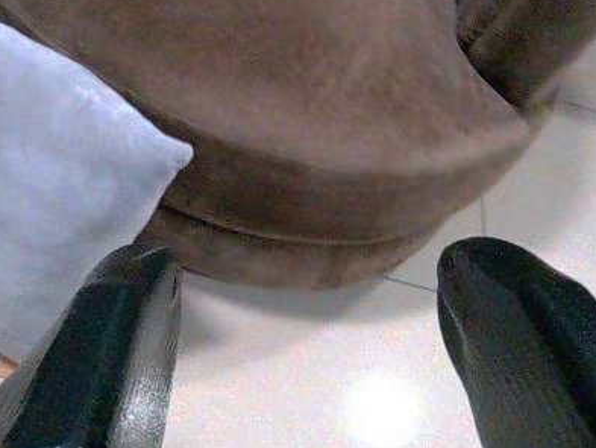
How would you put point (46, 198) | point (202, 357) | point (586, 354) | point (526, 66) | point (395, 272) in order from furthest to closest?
1. point (395, 272)
2. point (202, 357)
3. point (526, 66)
4. point (46, 198)
5. point (586, 354)

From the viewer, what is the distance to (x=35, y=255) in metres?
0.543

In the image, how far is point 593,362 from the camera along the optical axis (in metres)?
0.067

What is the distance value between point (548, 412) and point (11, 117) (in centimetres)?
51.1

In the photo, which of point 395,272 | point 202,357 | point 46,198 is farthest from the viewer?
point 395,272

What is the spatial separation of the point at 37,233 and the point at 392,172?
33.6 cm

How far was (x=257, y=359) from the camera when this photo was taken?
2.709ft

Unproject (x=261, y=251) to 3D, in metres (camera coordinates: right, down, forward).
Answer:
(-0.045, 0.033, 0.739)

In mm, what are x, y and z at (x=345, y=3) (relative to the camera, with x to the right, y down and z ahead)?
(48, -228, 631)

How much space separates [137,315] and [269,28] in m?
0.546

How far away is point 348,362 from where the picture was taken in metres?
0.861

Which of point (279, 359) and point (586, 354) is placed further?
point (279, 359)

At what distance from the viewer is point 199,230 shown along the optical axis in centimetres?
72.0

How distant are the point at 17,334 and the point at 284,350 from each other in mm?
352

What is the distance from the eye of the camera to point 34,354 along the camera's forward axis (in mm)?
66

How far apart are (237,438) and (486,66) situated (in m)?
0.526

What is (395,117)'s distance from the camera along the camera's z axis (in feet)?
1.954

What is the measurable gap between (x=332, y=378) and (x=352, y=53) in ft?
1.470

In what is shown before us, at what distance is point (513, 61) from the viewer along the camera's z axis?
25.23 inches

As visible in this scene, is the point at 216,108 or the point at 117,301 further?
the point at 216,108

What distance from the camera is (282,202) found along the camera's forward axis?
629mm

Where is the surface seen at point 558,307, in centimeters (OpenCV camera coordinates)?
(3.1, 1.0, 7.5)

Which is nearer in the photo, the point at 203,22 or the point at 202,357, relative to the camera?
the point at 203,22
